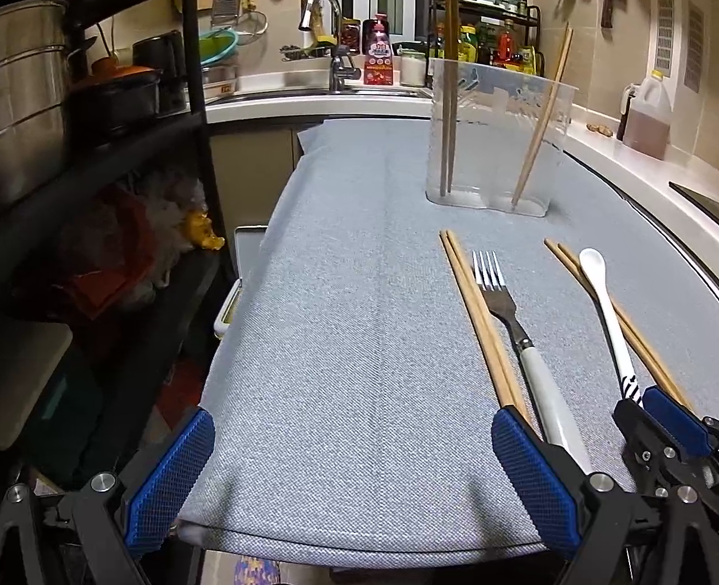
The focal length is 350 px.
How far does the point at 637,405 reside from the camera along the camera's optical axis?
5.35 inches

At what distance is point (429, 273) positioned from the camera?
25.5 cm

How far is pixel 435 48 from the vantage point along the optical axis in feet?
3.257

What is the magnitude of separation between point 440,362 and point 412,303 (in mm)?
51

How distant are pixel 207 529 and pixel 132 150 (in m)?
0.588

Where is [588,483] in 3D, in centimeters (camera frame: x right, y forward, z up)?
(5.5, 6.2, -4.4)

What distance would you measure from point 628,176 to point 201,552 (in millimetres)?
1194

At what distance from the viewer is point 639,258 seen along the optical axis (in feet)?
0.958

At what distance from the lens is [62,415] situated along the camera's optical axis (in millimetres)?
357

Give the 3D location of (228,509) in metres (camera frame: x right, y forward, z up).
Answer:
(-0.053, 0.116, -0.088)

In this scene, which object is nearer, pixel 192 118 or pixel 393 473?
pixel 393 473

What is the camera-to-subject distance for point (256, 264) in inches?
10.99

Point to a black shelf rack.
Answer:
(38, 194)

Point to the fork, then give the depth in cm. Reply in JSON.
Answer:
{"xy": [525, 348], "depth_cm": 18.3}

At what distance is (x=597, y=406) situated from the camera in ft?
0.523

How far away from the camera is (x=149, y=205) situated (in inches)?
29.59

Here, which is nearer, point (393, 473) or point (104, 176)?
point (393, 473)

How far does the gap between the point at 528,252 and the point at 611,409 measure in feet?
0.545

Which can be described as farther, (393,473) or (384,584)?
(384,584)
